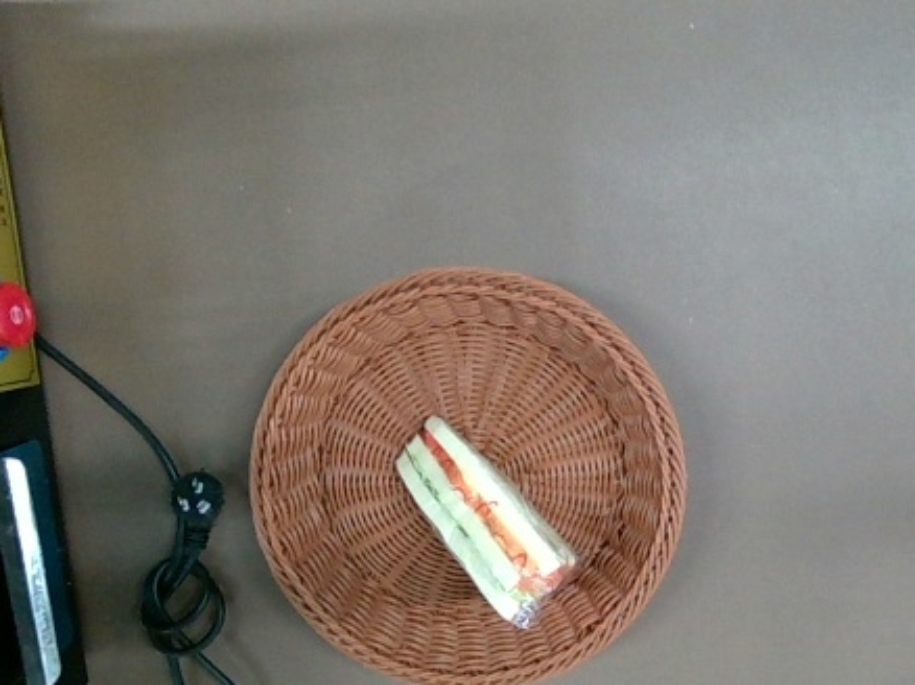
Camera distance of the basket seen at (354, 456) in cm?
57.9
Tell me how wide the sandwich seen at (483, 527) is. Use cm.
5.7
